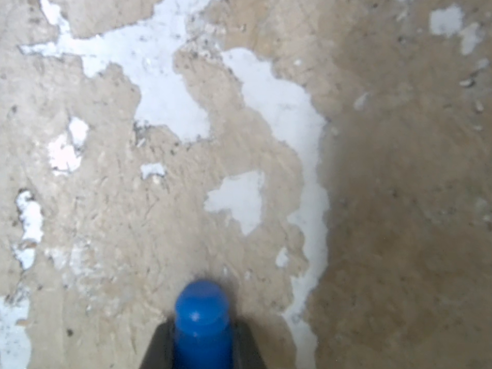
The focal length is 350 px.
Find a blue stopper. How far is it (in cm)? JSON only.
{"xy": [202, 338], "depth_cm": 8.5}
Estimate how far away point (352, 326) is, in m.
0.097
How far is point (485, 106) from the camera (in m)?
0.088
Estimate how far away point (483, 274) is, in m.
0.094
